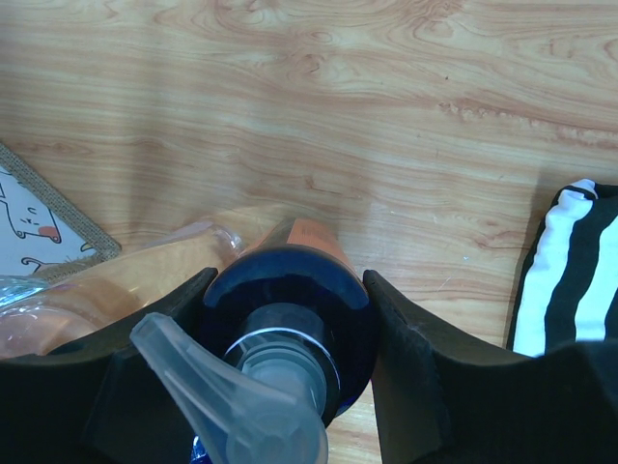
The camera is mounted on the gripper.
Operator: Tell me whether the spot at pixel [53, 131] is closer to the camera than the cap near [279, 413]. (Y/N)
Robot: N
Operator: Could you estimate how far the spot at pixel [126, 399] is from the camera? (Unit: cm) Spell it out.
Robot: seven centimetres
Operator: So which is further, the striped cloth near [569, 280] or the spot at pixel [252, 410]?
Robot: the striped cloth near [569, 280]
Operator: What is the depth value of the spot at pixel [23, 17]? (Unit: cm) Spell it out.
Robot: twenty-four centimetres
